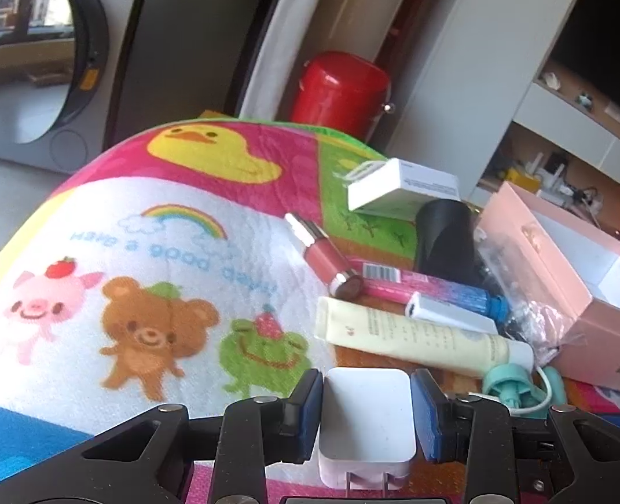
Along the optical axis, the point at column 345, row 75 is offset behind the pink-blue tube near column 421, row 287 by 82.6 centimetres.
The colourful cartoon mat near column 131, row 264 appears at a camera distance of 21.4 centimetres.
Measured from the camera, the cream tube near column 409, row 336 is 22.2 centimetres away.
When the TV shelf near column 608, row 132 and the red lipstick near column 325, row 261 are compared by distance to the camera, the closer is the red lipstick.
Of the white carton near column 403, row 189 and the open pink box near column 617, row 310, the more remote from the camera is the white carton.
